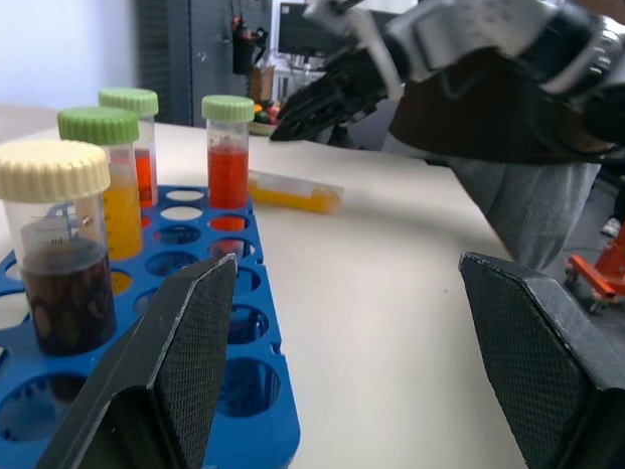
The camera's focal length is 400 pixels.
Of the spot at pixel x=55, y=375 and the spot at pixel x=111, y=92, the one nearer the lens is the spot at pixel x=55, y=375.
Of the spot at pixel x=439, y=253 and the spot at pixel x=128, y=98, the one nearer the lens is the spot at pixel x=128, y=98.
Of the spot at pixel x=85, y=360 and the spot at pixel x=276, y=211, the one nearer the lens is the spot at pixel x=85, y=360.
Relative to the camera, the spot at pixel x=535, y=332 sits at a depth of 6.8 cm.
